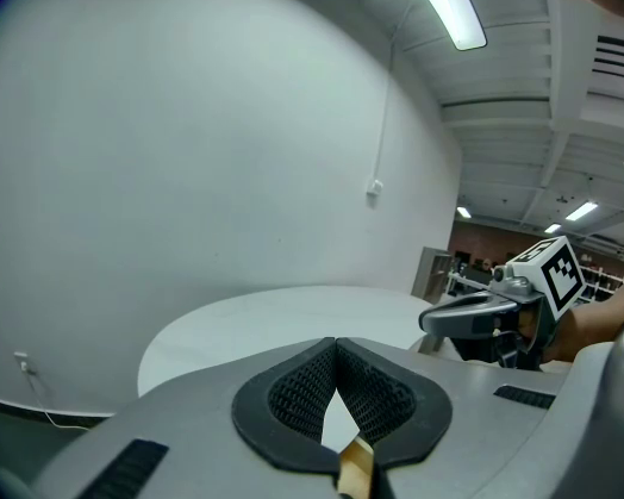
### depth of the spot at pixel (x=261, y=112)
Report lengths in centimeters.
59.1

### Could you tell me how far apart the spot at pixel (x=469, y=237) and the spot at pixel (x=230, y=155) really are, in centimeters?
612.7

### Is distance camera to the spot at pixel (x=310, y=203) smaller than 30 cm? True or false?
False

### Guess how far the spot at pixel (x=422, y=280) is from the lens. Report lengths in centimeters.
162.2

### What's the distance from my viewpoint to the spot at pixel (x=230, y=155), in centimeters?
58.3

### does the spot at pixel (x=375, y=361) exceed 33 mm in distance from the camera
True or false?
True

